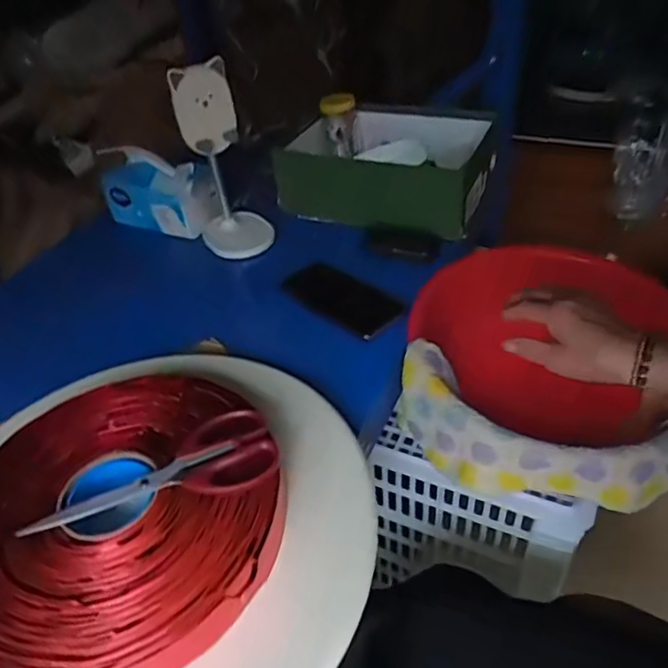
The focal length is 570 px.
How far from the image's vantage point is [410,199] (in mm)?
776

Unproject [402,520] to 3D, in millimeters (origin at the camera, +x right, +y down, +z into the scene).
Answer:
(92, 250, 760)

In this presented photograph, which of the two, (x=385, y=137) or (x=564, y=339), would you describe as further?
(x=385, y=137)

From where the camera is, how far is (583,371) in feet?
1.584

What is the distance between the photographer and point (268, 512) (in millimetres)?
448

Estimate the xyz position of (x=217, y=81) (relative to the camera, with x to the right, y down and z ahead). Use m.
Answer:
(-0.152, -0.331, 0.743)

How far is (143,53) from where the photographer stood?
1.316m

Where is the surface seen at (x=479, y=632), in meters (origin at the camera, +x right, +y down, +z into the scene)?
(0.124, 0.254, 0.482)

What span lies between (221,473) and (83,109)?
1.187 m

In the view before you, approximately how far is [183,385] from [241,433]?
3.52 inches

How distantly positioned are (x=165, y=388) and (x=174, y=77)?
1.358ft

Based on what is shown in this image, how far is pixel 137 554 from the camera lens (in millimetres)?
422

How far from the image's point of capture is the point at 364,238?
808 mm

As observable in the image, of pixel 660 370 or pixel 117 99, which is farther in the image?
pixel 117 99

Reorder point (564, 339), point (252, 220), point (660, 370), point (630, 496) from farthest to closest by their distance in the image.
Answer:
point (252, 220), point (630, 496), point (564, 339), point (660, 370)

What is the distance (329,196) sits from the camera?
0.851 meters

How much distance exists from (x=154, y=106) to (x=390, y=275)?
821 millimetres

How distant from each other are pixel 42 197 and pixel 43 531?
0.930 meters

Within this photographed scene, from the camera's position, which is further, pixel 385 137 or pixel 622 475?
pixel 385 137

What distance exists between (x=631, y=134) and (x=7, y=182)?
1.349m

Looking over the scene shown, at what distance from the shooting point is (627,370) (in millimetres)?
457

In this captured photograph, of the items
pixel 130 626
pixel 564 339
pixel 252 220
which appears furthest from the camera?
pixel 252 220

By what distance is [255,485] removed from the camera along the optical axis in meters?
0.450
